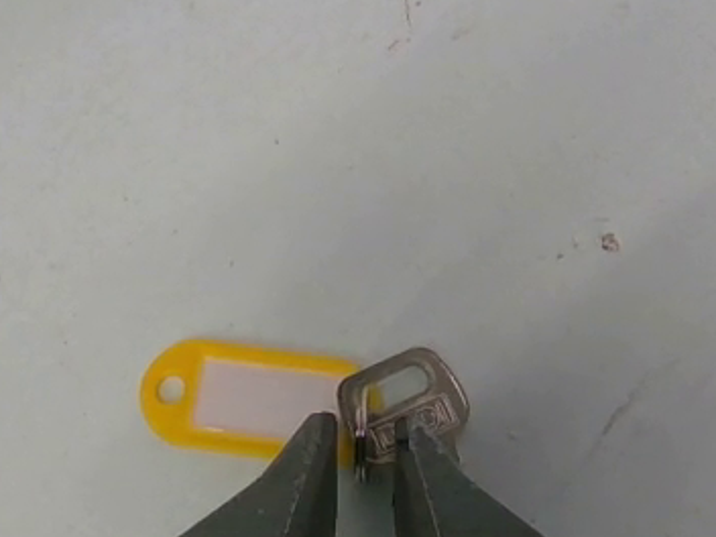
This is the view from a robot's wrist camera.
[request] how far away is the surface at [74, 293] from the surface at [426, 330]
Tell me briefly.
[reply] It's about 7.5 centimeters.
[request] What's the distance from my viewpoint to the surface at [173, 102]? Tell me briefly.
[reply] 18.4 centimeters.
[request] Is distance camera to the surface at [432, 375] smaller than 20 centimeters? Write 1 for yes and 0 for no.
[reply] 1
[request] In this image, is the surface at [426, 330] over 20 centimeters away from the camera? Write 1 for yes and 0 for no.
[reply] 0
